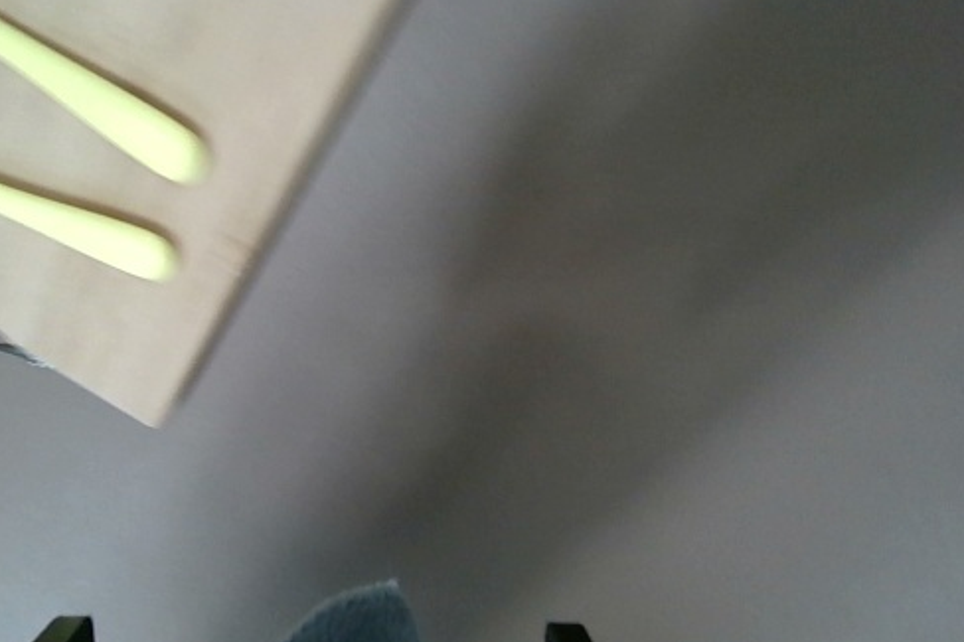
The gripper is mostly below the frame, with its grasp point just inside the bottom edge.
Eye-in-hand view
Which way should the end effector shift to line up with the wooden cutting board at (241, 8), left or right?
Left.
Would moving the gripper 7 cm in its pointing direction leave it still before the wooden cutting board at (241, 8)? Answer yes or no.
Yes.
